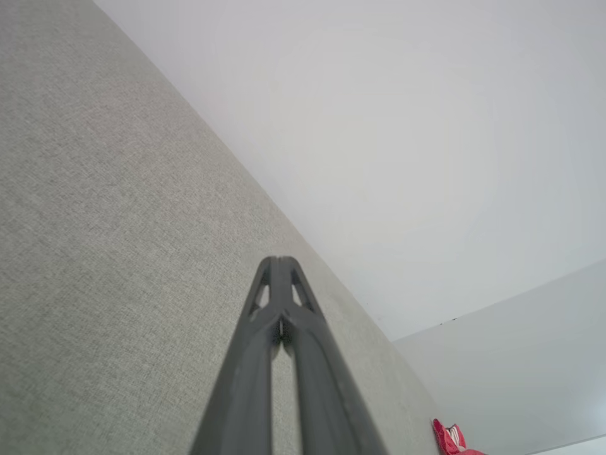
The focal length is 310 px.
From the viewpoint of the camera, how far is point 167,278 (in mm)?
213

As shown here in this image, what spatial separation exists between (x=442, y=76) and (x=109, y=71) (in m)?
0.463

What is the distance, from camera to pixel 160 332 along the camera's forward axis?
7.48 inches

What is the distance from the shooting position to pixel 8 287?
0.444 feet

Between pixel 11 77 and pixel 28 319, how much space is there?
171 millimetres

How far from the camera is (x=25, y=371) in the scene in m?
0.127

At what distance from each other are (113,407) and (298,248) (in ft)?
0.940

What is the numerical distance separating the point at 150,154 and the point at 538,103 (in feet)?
1.869

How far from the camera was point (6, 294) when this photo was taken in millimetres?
134

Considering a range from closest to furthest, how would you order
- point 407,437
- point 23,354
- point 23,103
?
point 23,354 < point 23,103 < point 407,437

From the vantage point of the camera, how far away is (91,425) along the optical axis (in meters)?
0.140

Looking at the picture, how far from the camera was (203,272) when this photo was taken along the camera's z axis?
0.245 metres

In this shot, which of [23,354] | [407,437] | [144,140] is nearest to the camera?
[23,354]

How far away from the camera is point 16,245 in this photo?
14.6 centimetres

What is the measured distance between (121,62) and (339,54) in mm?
319

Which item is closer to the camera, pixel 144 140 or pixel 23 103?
pixel 23 103

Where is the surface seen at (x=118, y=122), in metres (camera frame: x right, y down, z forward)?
(-0.159, -0.090, 0.252)

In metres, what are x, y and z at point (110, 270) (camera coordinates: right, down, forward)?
(-0.119, 0.026, 0.182)

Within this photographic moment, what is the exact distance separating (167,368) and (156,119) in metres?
0.236

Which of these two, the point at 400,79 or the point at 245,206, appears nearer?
the point at 245,206

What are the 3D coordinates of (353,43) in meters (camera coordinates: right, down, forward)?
(0.078, -0.282, 0.471)

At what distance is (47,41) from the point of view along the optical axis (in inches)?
9.11

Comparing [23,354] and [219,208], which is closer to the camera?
[23,354]
